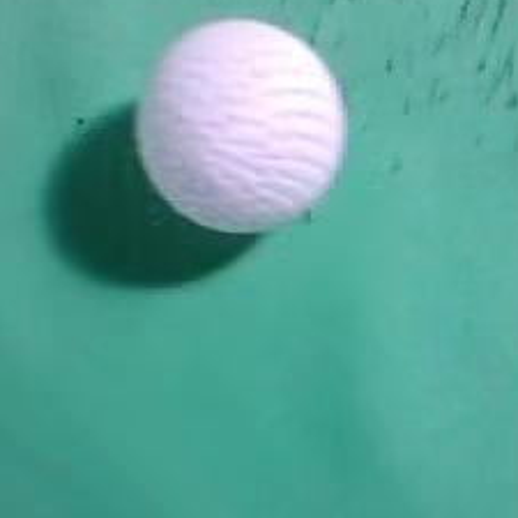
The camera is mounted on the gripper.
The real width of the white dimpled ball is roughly 4 cm.
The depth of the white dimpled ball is 20 cm.
